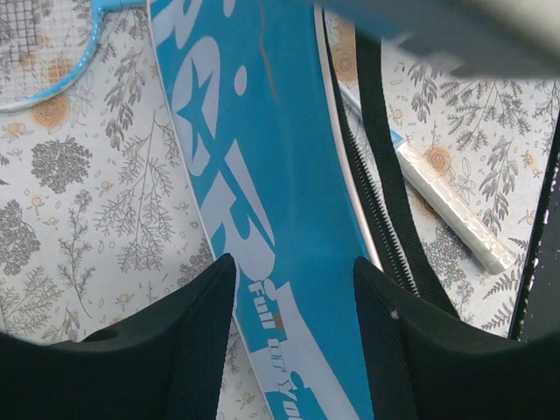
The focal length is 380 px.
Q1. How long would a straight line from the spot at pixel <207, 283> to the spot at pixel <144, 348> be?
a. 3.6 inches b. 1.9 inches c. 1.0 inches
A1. b

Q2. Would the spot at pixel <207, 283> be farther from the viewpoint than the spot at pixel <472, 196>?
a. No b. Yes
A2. a

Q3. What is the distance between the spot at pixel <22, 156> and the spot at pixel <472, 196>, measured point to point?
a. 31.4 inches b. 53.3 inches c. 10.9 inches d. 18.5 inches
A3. d

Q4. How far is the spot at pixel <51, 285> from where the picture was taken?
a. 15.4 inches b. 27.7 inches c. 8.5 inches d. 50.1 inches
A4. a

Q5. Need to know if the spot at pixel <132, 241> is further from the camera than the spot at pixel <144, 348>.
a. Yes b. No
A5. a

